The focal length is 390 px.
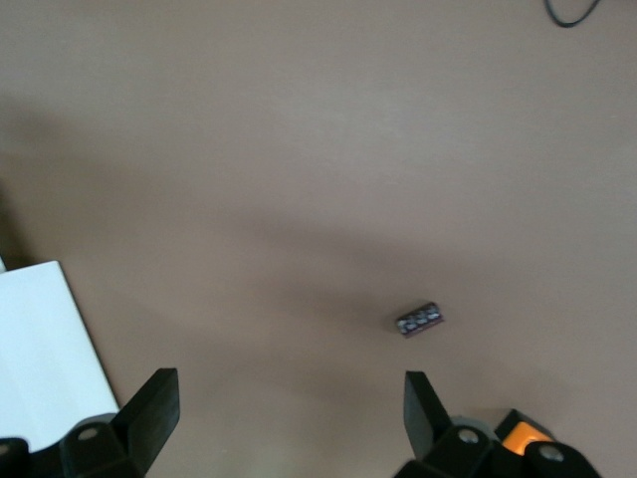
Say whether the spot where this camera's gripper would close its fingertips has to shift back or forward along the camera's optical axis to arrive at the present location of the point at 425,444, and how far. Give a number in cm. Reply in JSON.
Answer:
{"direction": "back", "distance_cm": 3.9}

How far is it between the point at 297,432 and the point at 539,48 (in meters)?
0.661

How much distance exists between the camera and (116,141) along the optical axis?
0.574m

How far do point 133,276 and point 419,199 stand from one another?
1.495 feet

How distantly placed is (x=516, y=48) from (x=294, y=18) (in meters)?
0.295

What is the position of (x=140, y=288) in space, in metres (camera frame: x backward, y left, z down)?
(-0.612, 0.287, 0.076)

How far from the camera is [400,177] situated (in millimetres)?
538

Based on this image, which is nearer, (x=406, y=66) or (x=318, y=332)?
(x=406, y=66)

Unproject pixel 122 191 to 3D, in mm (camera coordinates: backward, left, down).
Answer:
(-587, 304, -75)

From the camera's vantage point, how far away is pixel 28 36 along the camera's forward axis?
56.1 cm

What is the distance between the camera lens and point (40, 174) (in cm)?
59.7

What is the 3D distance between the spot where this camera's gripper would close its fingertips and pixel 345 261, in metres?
0.408

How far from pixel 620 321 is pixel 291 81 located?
573 millimetres

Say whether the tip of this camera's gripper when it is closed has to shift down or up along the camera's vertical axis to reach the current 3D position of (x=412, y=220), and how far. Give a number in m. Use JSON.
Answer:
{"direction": "up", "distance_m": 0.088}

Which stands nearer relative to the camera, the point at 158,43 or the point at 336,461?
the point at 158,43

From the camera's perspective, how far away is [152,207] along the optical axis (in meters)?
0.586

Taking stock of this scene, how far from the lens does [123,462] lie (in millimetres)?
89

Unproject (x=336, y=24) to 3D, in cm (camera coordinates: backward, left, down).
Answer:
(-51.3, -2.1, -29.0)

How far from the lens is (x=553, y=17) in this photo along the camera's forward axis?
1.583 feet

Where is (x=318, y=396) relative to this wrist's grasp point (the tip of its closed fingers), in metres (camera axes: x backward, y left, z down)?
(-0.447, -0.008, 0.189)

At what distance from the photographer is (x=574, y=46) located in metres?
0.487

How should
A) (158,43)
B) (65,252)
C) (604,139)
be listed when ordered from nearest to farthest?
(604,139) < (158,43) < (65,252)

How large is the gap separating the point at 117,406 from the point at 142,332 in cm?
14.9

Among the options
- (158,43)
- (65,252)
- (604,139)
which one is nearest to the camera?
(604,139)

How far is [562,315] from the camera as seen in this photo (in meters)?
0.547

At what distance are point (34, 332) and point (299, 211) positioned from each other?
42.1 cm
